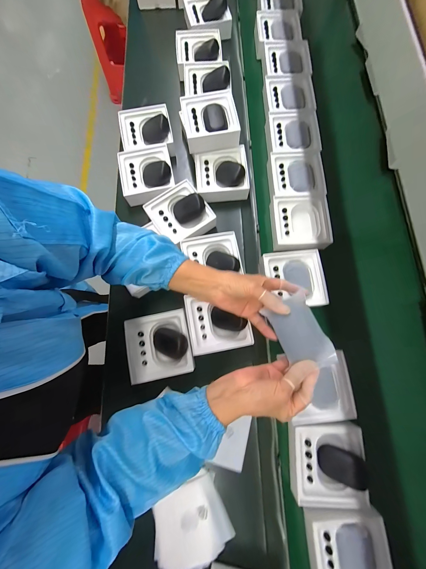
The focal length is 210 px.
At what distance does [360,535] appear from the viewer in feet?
1.317

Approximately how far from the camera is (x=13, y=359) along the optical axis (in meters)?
0.185

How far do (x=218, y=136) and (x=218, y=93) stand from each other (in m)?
0.143

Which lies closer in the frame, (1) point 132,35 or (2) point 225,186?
(2) point 225,186

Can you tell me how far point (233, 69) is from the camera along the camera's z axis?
2.396 ft

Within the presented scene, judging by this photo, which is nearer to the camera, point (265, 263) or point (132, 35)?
point (265, 263)

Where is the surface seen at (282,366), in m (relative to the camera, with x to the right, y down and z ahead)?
(0.107, 0.125, 0.323)

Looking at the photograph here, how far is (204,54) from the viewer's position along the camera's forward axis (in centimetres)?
63.4

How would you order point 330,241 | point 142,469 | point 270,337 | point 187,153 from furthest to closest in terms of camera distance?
point 187,153 > point 330,241 > point 270,337 > point 142,469

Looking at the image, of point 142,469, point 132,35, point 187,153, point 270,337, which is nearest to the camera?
point 142,469

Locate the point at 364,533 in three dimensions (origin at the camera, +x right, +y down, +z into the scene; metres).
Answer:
(0.288, 0.474, 0.402)

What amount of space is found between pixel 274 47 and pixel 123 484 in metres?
1.126

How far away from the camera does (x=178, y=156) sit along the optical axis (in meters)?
0.629

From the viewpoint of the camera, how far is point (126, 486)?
0.853 ft

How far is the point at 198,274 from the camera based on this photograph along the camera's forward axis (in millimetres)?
328

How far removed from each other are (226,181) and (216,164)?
2.84 inches

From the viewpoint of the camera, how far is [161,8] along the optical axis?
29.55 inches

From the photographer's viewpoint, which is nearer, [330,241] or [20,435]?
[20,435]

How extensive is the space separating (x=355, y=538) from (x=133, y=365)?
540mm

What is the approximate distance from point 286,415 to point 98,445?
0.248m

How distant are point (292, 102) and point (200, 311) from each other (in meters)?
0.660

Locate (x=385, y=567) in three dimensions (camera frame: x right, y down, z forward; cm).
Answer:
(31.4, 51.5, 38.4)

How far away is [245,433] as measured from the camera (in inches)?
18.66
